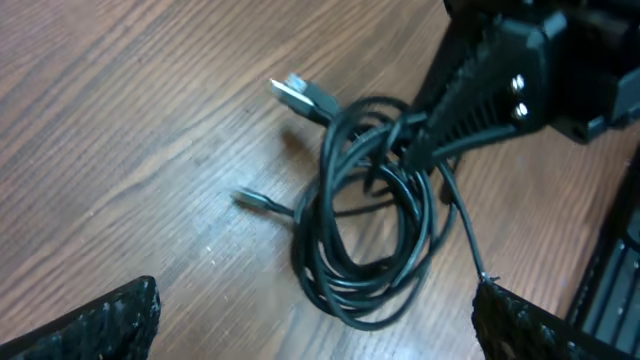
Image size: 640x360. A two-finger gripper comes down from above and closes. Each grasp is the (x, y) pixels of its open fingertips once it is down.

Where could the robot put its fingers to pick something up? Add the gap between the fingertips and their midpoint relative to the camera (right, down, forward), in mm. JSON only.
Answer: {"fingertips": [[278, 195], [365, 214]], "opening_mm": 48, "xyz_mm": [1, 13, 174]}

